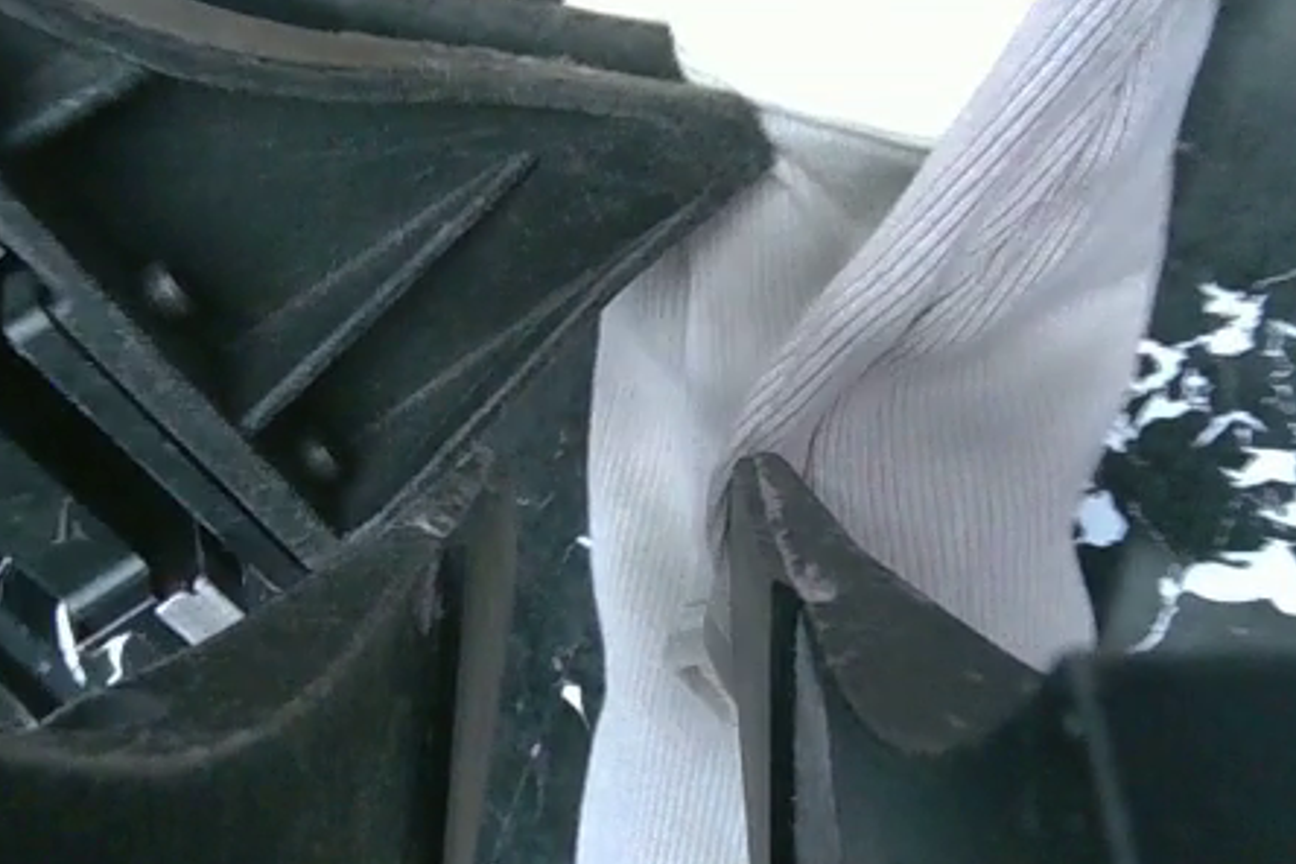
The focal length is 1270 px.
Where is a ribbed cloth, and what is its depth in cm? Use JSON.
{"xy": [882, 331], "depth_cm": 16.3}
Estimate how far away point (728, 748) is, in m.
0.212
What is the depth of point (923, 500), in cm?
17.7
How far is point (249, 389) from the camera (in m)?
0.145
